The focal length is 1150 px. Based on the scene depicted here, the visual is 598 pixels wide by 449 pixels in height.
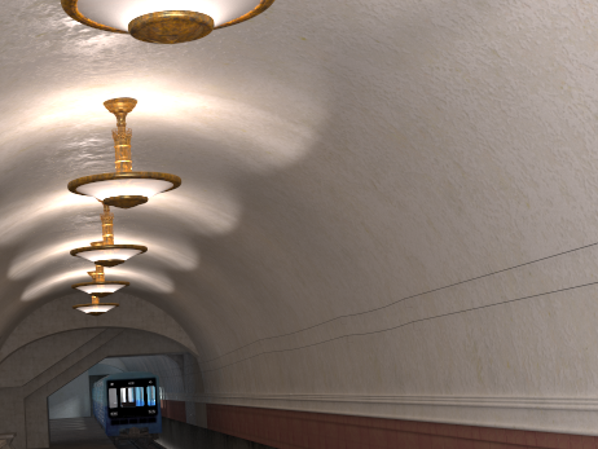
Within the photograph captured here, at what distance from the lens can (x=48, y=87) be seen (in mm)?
9240

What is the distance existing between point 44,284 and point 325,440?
10.0 meters

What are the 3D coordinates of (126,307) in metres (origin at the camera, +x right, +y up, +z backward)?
(-4.41, -2.11, -28.98)

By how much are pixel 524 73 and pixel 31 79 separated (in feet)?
13.0

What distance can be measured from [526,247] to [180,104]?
3617 mm

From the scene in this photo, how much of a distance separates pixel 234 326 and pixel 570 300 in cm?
1423

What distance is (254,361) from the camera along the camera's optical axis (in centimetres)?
2113

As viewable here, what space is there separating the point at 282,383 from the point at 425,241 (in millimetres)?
9172

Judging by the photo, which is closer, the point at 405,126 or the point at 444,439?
the point at 405,126

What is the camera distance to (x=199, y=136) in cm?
1140

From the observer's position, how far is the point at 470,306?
961 cm

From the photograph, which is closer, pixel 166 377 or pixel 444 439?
pixel 444 439

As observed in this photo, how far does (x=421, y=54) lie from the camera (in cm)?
742

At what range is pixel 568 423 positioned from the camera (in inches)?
317

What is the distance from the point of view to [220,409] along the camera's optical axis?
26.9 m

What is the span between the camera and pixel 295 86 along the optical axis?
356 inches

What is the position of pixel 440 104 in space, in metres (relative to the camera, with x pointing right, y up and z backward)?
(0.94, 0.80, -7.86)

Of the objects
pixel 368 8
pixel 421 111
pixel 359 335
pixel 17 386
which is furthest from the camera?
pixel 17 386

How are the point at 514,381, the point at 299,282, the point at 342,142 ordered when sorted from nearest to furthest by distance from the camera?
the point at 514,381 < the point at 342,142 < the point at 299,282

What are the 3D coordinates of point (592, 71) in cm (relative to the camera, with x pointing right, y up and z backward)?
(153, 79, -623)

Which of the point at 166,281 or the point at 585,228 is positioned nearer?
the point at 585,228

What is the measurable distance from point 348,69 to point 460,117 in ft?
3.03

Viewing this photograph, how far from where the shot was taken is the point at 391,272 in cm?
1126
